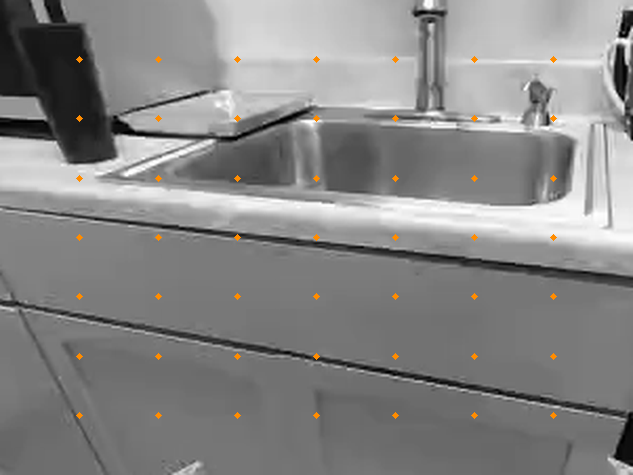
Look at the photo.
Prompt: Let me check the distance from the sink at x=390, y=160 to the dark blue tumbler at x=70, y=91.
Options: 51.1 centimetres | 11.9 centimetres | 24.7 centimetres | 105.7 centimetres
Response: 51.1 centimetres

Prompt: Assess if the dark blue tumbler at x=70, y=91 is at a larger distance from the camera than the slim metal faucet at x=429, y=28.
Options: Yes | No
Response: No

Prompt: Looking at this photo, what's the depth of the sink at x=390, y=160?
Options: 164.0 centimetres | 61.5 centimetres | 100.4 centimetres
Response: 100.4 centimetres

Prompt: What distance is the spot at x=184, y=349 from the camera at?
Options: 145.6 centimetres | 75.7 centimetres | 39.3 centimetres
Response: 75.7 centimetres

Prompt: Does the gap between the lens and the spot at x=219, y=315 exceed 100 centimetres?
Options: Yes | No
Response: No

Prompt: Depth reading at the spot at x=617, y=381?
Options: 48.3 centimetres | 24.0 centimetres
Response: 48.3 centimetres

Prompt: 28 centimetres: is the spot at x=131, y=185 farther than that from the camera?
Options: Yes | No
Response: Yes

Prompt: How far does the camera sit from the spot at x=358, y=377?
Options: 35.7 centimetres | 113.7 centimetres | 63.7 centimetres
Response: 63.7 centimetres

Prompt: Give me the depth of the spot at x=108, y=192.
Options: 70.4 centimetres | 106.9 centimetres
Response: 70.4 centimetres

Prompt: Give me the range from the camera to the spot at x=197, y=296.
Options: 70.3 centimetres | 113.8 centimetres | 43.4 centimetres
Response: 70.3 centimetres

